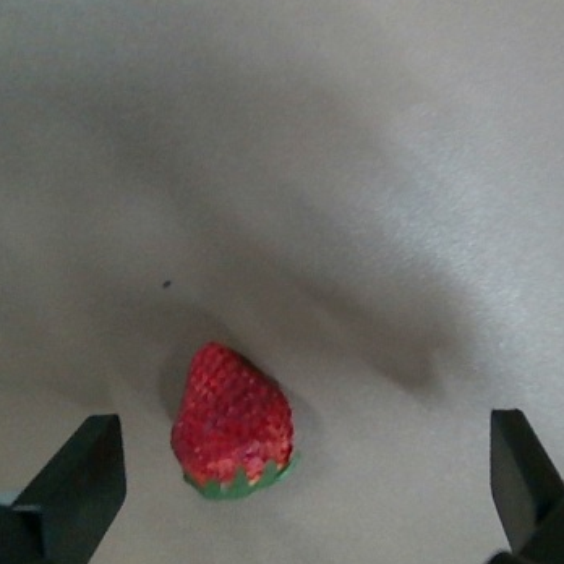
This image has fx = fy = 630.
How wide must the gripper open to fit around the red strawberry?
About 1.2 inches.

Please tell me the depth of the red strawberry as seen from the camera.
About 6.0 inches.

